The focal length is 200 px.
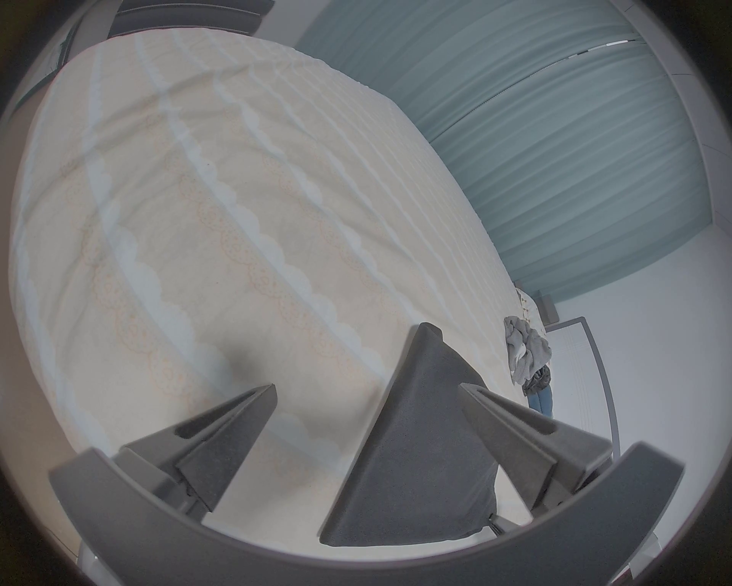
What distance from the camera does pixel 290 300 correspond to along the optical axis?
5.12 inches

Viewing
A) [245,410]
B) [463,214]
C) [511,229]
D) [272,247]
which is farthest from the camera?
[511,229]

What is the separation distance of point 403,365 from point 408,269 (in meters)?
0.12

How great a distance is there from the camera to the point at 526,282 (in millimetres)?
1446

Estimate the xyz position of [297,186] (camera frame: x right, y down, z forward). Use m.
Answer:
(-0.063, -0.102, 0.168)

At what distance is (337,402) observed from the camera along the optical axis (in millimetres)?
123

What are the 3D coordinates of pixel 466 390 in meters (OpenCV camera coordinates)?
(0.048, 0.046, 0.083)

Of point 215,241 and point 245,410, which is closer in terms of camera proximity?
point 245,410

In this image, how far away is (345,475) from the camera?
10.2 cm

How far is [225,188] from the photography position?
0.12 meters

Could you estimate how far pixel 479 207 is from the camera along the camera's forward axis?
50.22 inches

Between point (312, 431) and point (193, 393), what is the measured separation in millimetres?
70

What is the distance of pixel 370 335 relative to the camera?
16.6 centimetres

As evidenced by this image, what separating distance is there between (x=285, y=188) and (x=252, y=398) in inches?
6.55

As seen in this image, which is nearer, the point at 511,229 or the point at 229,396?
the point at 229,396

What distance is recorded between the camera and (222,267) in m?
0.10

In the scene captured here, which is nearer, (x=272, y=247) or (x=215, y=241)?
(x=215, y=241)

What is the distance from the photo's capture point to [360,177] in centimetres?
24.9

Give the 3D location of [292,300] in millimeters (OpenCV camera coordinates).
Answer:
(-49, 5, 131)

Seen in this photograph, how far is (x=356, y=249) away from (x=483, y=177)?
1.49 metres

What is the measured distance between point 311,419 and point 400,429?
71 mm

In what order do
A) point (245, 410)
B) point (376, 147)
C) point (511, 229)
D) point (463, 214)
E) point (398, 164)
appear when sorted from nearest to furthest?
point (245, 410) → point (376, 147) → point (398, 164) → point (463, 214) → point (511, 229)

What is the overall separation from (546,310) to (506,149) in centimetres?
129.8
